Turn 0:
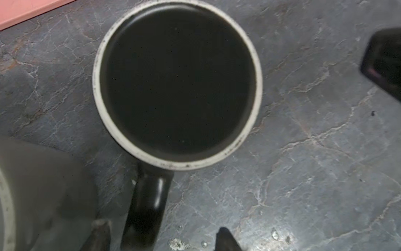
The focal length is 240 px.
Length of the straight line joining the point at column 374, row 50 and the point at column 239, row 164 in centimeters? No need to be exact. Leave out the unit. 14
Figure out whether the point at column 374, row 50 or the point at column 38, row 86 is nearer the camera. point at column 374, row 50
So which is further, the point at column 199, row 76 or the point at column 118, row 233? point at column 118, row 233
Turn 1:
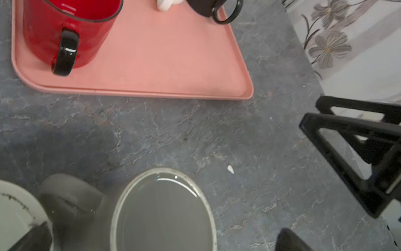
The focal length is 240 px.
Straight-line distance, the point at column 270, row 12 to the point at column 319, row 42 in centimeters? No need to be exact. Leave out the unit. 21
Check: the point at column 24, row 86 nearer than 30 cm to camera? Yes
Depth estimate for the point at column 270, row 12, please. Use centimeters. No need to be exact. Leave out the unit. 69
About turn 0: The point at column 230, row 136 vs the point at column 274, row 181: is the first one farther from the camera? No
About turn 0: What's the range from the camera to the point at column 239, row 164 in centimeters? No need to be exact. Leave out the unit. 21
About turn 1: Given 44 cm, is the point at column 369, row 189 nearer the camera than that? Yes
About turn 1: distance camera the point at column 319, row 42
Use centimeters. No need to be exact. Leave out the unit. 79
